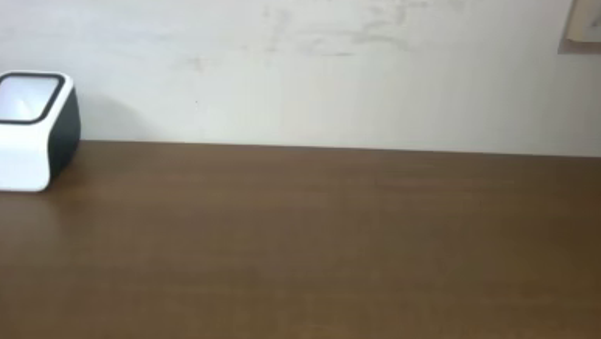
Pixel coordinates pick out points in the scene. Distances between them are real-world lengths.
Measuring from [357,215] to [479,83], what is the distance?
24.6 centimetres

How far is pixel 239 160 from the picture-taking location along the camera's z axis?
23.07 inches

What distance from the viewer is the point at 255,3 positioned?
562mm

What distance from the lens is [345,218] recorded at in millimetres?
482

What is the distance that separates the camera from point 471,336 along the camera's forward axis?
0.345 metres

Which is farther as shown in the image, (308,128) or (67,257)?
(308,128)

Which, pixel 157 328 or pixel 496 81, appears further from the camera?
pixel 496 81

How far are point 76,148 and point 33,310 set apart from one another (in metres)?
0.291

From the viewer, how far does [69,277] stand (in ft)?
1.229

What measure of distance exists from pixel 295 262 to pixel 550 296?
201mm

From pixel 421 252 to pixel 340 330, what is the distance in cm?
12.8

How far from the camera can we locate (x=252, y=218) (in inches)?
18.55

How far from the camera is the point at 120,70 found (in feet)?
1.918

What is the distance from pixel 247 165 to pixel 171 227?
149 millimetres

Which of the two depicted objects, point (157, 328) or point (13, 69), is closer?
point (157, 328)

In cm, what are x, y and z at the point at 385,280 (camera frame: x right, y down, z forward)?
(6.8, 8.9, 39.8)

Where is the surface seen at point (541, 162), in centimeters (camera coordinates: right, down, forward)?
(29.7, -0.8, 63.5)

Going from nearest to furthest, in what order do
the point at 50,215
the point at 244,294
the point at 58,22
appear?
the point at 244,294
the point at 50,215
the point at 58,22

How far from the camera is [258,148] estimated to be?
62.2 cm

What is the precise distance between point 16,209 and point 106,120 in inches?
7.10

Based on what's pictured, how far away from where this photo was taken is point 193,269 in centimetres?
39.5

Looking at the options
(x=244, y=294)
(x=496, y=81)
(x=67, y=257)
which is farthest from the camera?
(x=496, y=81)

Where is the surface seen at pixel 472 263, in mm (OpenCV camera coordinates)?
(145, 80, 427)
